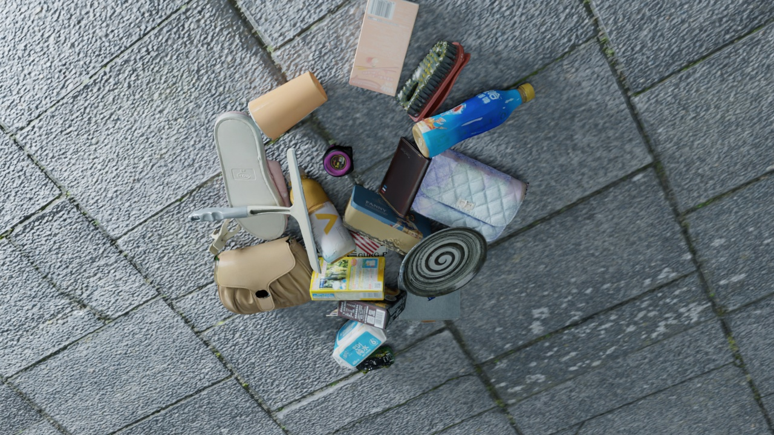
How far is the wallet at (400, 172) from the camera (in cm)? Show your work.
Opposite edges: (416, 146), (391, 207)
Physical size ≈ 12.1 cm
Size in the image = √((416 - 391)² + (207 - 146)²) = 66 px
Focal length ≈ 550 px
Depth = focal length × physical size / size in the image = 550 × 12.1 / 66 = 100.8 cm
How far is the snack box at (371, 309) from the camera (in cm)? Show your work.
Opposite edges: (327, 315), (406, 293)
Physical size ≈ 16.4 cm
Size in the image = √((406 - 327)² + (315 - 293)²) = 82 px
Depth = focal length × physical size / size in the image = 550 × 16.4 / 82 = 110.0 cm
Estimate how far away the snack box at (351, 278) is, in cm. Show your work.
Opposite edges: (310, 279), (384, 279)
Physical size ≈ 14.1 cm
Size in the image = 384 - 310 = 74 px
Depth = focal length × physical size / size in the image = 550 × 14.1 / 74 = 104.8 cm
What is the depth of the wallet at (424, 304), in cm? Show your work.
Opposite edges: (399, 315), (460, 312)
Physical size ≈ 12.8 cm
Size in the image = √((460 - 399)² + (315 - 312)²) = 61 px
Depth = focal length × physical size / size in the image = 550 × 12.8 / 61 = 115.4 cm
